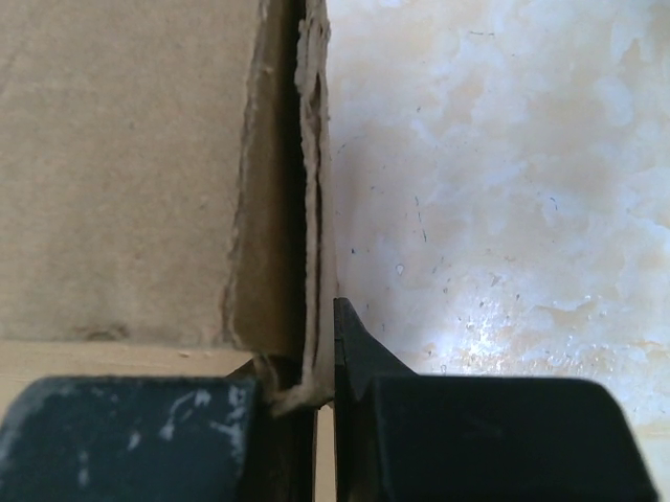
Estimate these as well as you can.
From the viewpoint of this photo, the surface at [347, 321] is 117mm away.
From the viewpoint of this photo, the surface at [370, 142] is 218mm away.
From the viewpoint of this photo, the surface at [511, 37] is 206mm away.
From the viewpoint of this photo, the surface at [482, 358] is 208mm away.
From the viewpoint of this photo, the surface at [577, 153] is 201mm away.
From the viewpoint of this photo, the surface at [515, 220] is 206mm away.
